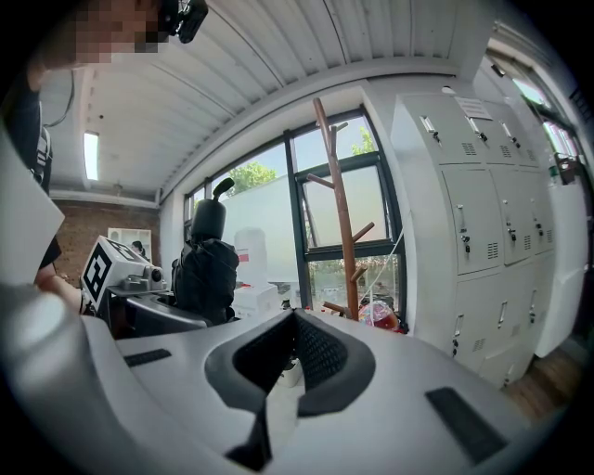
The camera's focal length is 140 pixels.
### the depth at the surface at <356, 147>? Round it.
Approximately 125 cm.

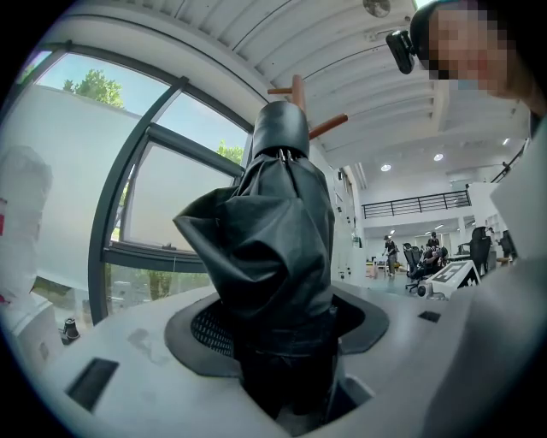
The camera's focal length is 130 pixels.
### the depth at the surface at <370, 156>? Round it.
Approximately 160 cm.

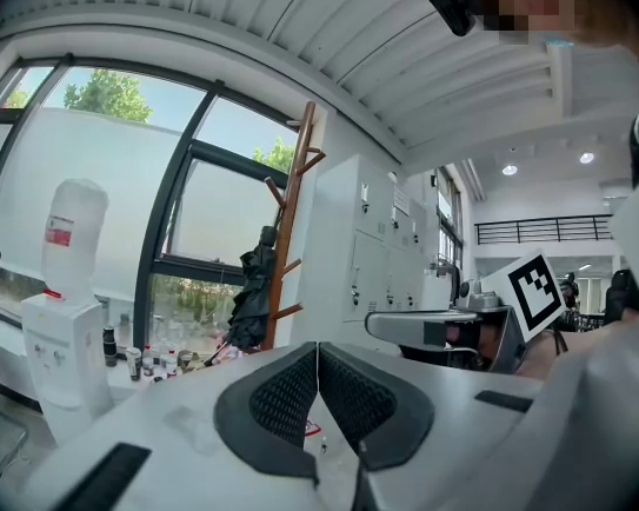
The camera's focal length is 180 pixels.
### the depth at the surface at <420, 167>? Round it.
Approximately 195 cm.

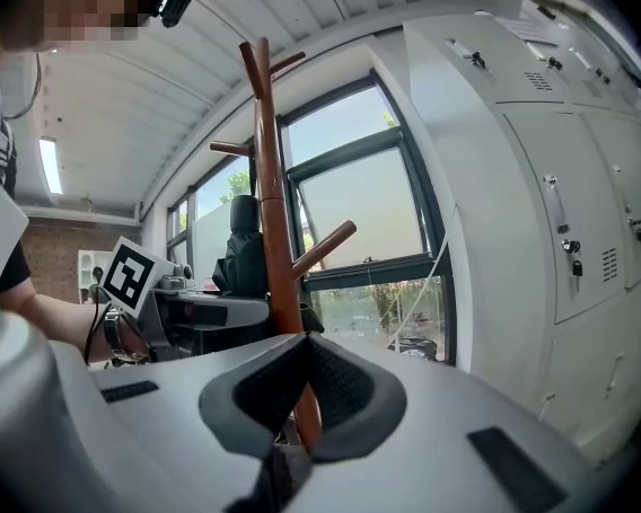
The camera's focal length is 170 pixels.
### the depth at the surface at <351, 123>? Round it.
Approximately 111 cm.

